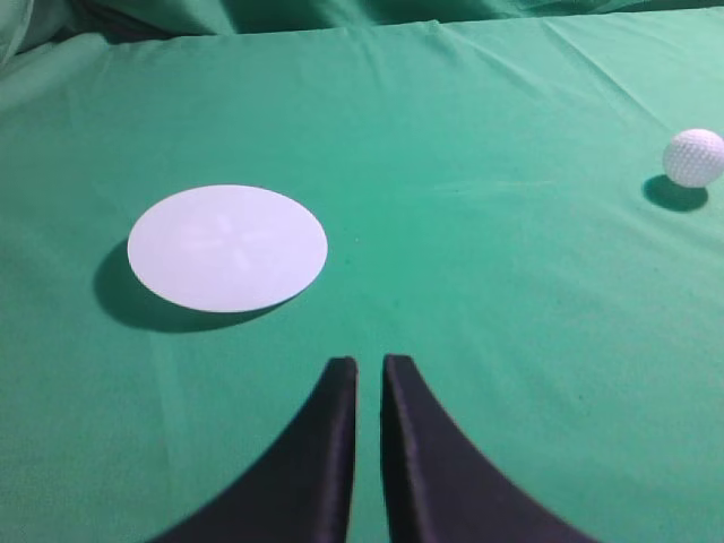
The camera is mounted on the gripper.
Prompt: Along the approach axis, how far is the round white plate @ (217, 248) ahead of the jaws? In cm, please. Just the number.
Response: 21.5

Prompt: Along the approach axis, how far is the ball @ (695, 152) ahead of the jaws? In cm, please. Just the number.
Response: 27.9

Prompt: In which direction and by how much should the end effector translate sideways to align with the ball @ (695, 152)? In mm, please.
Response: right by 221

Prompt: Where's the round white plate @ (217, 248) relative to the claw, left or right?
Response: left

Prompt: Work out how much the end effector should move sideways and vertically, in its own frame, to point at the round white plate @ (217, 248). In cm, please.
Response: left by 9.1; down by 4.6

